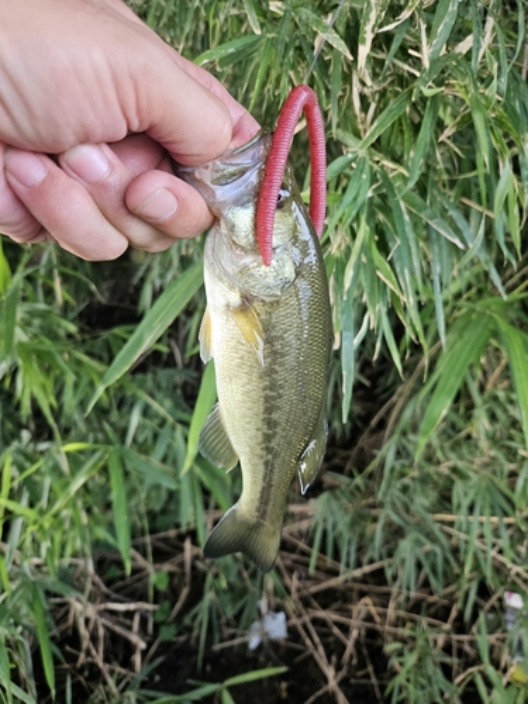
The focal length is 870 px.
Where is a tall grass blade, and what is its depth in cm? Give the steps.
Pixel: (151, 327)
Opposite edges: (86, 413), (200, 265)
Size in pixels = √((200 − 86)² + (413 − 265)²) = 187 px
Physical size ≈ 8.4 cm
Distance = focal length × physical size ÷ size in pixels = 870 × 8.4 ÷ 187 = 39.1 cm
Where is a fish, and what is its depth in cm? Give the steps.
Pixel: (262, 349)
Opposite edges: (258, 134), (266, 569)
Size in pixels = √((266 − 258)² + (569 − 134)²) = 435 px
Physical size ≈ 15.5 cm
Distance = focal length × physical size ÷ size in pixels = 870 × 15.5 ÷ 435 = 31.0 cm
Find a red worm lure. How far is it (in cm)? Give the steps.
Pixel: (279, 166)
Opposite edges: (268, 265), (309, 88)
Size in pixels = √((309 − 268)² + (265 − 88)²) = 182 px
Physical size ≈ 5.7 cm
Distance = focal length × physical size ÷ size in pixels = 870 × 5.7 ÷ 182 = 27.2 cm
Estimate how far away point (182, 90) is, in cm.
27.7
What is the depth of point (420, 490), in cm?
52.5
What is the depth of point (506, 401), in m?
0.476
